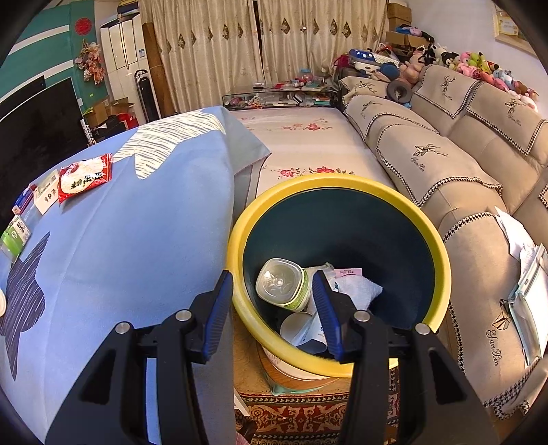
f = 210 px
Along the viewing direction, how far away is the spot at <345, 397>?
approximately 53 cm
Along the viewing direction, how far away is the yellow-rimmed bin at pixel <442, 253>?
approximately 17 cm
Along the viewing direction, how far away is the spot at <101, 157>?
approximately 24 cm
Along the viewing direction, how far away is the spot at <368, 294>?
approximately 28 cm
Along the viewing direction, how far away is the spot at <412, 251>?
approximately 22 cm
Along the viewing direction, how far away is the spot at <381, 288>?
approximately 28 cm
